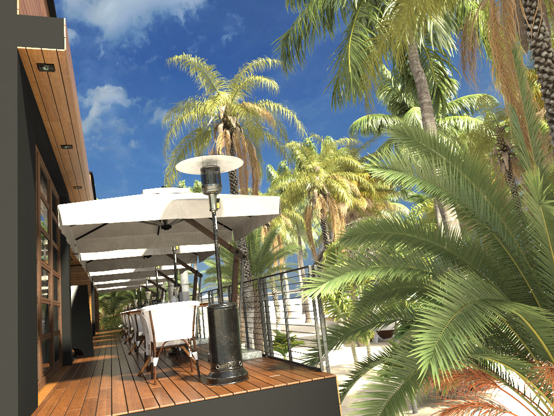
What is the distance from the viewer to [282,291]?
539 centimetres

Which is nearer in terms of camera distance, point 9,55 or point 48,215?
point 9,55

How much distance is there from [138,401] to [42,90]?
3100 mm

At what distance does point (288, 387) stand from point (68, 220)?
8.91ft

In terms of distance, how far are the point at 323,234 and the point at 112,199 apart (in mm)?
17605

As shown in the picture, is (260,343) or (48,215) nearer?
(48,215)

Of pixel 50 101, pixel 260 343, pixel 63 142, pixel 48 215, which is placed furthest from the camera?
pixel 260 343

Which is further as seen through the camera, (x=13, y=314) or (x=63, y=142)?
(x=63, y=142)

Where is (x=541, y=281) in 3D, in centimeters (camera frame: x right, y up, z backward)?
(268, -83, -485)

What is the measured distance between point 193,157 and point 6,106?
1631 millimetres

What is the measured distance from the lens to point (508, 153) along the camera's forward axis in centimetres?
2027

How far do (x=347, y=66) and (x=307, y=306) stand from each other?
35698 mm

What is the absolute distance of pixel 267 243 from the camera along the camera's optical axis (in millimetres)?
21046

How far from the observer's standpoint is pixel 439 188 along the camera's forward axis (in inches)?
175

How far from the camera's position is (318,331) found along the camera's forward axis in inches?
179

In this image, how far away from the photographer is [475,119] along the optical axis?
27068 mm

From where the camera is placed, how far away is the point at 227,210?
5.39m

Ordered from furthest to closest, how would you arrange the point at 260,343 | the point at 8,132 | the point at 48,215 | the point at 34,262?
the point at 260,343
the point at 48,215
the point at 34,262
the point at 8,132

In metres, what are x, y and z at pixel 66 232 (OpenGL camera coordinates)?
(-2.54, -0.41, -5.79)

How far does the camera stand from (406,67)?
15161mm

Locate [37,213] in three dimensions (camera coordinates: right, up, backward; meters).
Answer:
(-2.88, -0.17, -5.76)

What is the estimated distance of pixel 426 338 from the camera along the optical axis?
3.07 metres

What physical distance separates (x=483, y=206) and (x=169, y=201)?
3.24m
